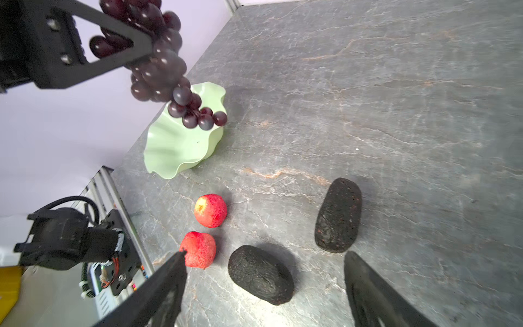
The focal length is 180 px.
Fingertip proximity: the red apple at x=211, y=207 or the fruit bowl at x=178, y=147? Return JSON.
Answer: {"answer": "red apple"}
